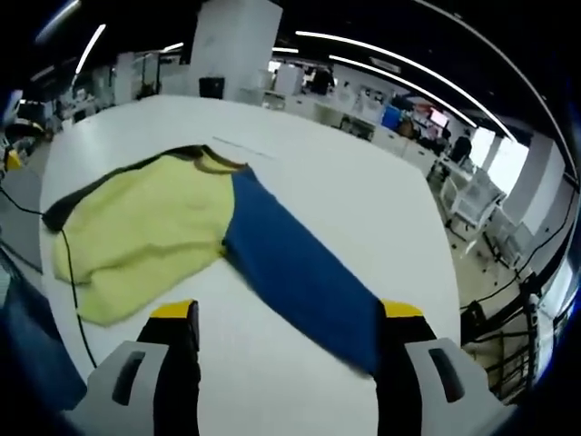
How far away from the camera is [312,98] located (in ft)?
7.023

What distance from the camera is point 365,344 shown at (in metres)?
0.173

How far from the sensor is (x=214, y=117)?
720mm

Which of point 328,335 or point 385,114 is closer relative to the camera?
point 328,335

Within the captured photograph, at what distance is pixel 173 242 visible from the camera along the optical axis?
225mm

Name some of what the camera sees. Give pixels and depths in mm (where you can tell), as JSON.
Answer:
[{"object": "cable", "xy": [70, 269]}, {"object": "blue sleeve", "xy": [290, 273], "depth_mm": 233}]

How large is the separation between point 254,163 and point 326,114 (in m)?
2.577

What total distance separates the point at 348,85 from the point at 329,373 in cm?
664.6

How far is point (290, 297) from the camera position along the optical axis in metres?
0.209

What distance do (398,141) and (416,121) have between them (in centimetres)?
384.9

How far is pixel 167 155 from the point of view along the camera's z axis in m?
0.366

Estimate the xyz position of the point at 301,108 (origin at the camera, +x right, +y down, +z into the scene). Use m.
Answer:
(0.186, -1.375, 2.108)

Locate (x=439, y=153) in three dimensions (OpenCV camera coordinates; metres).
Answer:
(1.838, -0.796, 1.668)

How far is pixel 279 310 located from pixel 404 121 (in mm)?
2410

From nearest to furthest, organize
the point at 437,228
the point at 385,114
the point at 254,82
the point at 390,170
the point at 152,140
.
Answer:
the point at 437,228
the point at 152,140
the point at 390,170
the point at 385,114
the point at 254,82

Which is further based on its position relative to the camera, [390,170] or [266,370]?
[390,170]

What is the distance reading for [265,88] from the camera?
2.216 metres

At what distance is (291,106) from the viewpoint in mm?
2141
